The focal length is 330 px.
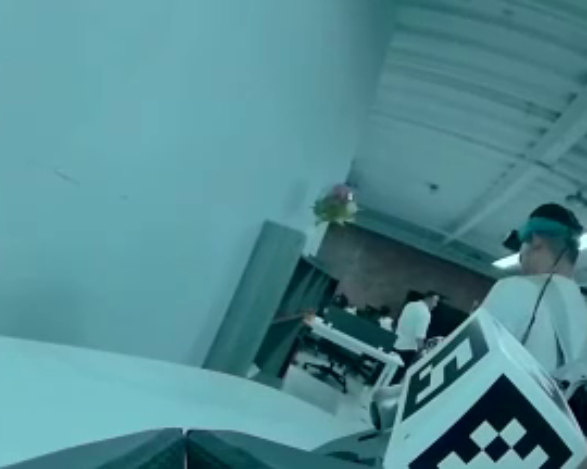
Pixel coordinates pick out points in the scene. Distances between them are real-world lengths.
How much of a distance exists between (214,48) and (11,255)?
45.0cm

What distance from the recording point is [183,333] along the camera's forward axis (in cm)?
74.4

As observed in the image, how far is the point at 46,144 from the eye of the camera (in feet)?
0.928

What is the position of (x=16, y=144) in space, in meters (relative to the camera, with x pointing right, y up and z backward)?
(-0.269, 0.101, -0.248)

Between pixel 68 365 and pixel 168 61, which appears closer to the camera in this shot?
pixel 68 365

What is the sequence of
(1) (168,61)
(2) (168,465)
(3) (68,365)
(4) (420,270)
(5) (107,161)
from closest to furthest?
(2) (168,465)
(3) (68,365)
(5) (107,161)
(1) (168,61)
(4) (420,270)

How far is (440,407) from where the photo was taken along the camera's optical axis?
128 millimetres

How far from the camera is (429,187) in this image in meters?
4.142

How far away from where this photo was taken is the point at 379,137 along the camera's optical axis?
138.45 inches

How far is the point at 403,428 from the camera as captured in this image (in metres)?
0.138

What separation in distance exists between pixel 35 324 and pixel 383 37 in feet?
6.843

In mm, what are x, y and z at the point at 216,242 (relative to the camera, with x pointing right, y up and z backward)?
(-173, -16, -740)

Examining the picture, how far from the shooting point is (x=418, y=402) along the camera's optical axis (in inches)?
5.88

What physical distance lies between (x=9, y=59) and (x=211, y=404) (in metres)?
0.425

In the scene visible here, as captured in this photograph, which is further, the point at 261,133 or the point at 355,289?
the point at 355,289

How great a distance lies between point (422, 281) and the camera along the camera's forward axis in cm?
458.7

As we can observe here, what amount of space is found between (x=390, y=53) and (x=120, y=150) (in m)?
2.437

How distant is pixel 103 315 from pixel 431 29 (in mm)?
2370

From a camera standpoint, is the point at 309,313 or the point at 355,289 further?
the point at 355,289

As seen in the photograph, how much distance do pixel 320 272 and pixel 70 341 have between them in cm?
113.4

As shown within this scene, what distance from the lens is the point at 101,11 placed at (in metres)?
0.293

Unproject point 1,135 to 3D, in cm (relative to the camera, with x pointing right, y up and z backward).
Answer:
(-27.2, 10.7, -23.0)

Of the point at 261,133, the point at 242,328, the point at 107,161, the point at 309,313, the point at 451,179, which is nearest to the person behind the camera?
the point at 107,161
